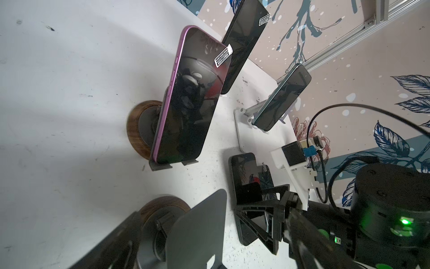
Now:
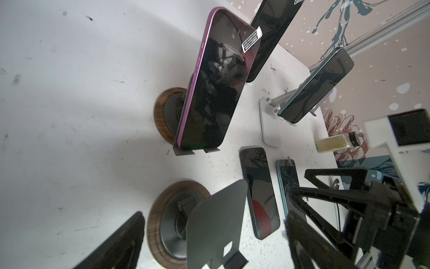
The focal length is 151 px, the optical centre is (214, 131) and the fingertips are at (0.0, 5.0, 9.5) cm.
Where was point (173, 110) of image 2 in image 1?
[147, 124]
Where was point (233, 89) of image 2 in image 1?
[208, 101]
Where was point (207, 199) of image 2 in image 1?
[187, 213]
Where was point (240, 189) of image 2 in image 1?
[221, 198]
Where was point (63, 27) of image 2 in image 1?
[17, 36]
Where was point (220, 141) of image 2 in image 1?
[198, 152]
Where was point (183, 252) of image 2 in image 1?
out of view
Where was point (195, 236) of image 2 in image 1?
[176, 254]
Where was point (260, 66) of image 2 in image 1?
[233, 79]
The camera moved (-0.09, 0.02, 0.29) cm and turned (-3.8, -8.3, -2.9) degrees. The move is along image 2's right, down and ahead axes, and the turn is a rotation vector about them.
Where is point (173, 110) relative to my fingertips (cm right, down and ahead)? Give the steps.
Match in image 1: (147, 124)
Lens distortion: small
With the camera's turn undone = (147, 124) rotated by (3.8, 8.3, 2.9) degrees = (172, 112)
Disparity in y = 112 − 110 = 2 px, too small to triangulate
Estimated depth ≈ 21.9 cm
Right of the camera ≈ -5.9 cm
Down from the camera ≈ -2.8 cm
Offset = (right, down, depth) − fingertips = (-5.9, -2.8, 21.9) − (0.0, 5.0, 9.5) = (-5.9, -7.8, 12.4) cm
Would closing now pinch that exact spot? no
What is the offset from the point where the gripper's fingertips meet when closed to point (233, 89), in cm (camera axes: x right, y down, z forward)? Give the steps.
Match in image 1: (208, 101)
Lens distortion: small
With the camera's turn undone = (208, 101) rotated by (3.8, 8.3, 2.9) degrees = (232, 91)
Disparity in y = 91 − 89 = 2 px, too small to triangulate
Estimated depth ≈ 18.5 cm
Right of the camera ≈ 2.4 cm
Down from the camera ≈ -4.9 cm
Offset = (right, down, depth) − fingertips = (2.4, -4.9, 18.5) − (0.0, 5.0, 9.5) = (2.4, -9.9, 9.0) cm
Would closing now pinch that exact spot? no
